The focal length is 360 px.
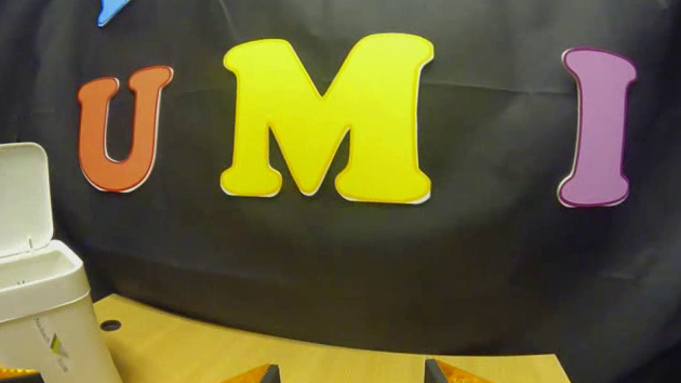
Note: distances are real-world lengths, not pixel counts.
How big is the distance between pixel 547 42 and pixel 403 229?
0.437 m

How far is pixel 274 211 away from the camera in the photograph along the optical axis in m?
0.565

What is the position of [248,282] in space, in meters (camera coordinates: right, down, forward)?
(-0.174, 0.191, 0.608)

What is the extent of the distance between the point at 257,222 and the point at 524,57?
543mm

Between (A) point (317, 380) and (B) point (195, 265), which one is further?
(B) point (195, 265)

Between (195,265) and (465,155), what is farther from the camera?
(195,265)

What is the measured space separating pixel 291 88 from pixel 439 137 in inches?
9.89

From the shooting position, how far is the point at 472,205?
49.4 cm

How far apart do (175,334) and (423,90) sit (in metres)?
0.713

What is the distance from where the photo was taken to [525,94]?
462 mm

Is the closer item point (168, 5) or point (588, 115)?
point (588, 115)

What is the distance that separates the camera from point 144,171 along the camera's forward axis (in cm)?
61.0

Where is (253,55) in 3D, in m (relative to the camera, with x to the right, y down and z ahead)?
(-0.153, -0.271, 0.552)

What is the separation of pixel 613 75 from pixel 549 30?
139 millimetres

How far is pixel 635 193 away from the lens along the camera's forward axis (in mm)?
432

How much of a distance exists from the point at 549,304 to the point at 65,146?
3.678 feet

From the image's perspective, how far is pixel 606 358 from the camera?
48.3 centimetres

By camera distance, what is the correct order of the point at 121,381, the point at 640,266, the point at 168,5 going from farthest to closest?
the point at 168,5, the point at 640,266, the point at 121,381

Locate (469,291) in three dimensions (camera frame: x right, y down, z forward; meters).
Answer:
(0.217, 0.189, 0.530)

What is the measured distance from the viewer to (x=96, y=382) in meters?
0.327

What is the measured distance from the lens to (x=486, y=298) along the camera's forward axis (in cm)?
52.8

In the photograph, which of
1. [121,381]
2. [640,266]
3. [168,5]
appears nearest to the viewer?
[121,381]

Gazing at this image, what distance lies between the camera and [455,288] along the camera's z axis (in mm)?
534
